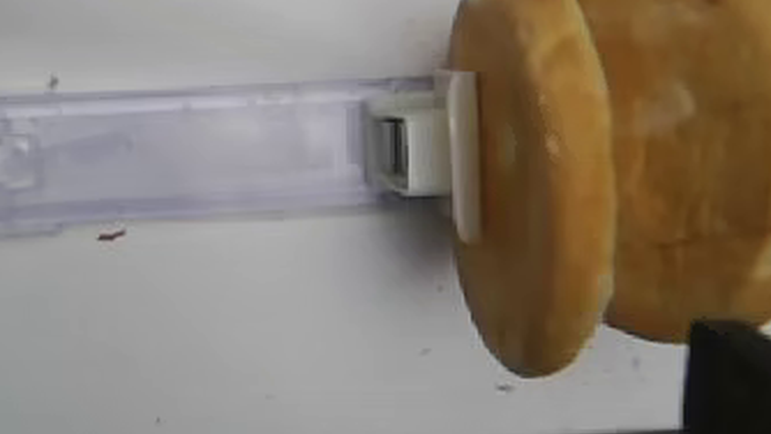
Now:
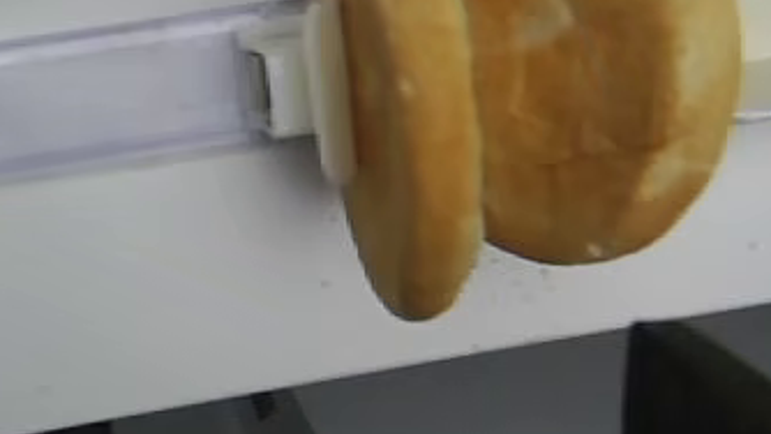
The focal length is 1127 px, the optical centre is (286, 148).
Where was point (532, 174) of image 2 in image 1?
[643, 250]
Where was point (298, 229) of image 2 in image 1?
[406, 292]
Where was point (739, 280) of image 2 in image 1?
out of view
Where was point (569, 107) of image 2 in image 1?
[685, 188]
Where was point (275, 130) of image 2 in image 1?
[406, 188]
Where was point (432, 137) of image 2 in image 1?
[572, 192]
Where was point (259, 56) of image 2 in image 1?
[395, 121]
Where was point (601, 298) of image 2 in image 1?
hidden
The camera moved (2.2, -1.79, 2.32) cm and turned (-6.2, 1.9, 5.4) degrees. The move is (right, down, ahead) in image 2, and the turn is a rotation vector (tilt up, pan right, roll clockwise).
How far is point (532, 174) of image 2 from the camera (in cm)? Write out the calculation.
Same point in image 1: (643, 250)
Lens distortion: small
Without the rotation = (643, 250) rotated by (6.2, -1.9, -5.4) degrees = (604, 96)
Parallax in y = 96 − 174 = -78 px
Pixels from centre = 96 − 148 = -52 px
Depth = (focal length × move down − pixels from centre × move ahead) ÷ parallax = (1127 × (-1.79) − (-52) × 2.32) ÷ (-78) = (-2017.33 − (-120.64)) ÷ (-78) = -1896.69 ÷ (-78) = 24.3 cm
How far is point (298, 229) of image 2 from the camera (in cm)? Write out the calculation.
Same point in image 1: (406, 292)
Lens distortion: small
Without the rotation = (406, 292) rotated by (6.2, -1.9, -5.4) degrees = (375, 159)
Parallax in x = 375 − 298 = 77 px
Pixels from centre = 375 − 286 = 89 px
Depth = (focal length × move right − pixels from centre × move ahead) ÷ parallax = (1127 × 2.2 − 89 × 2.32) ÷ 77 = (2479.4 − 206.48) ÷ 77 = 2272.92 ÷ 77 = 29.5 cm
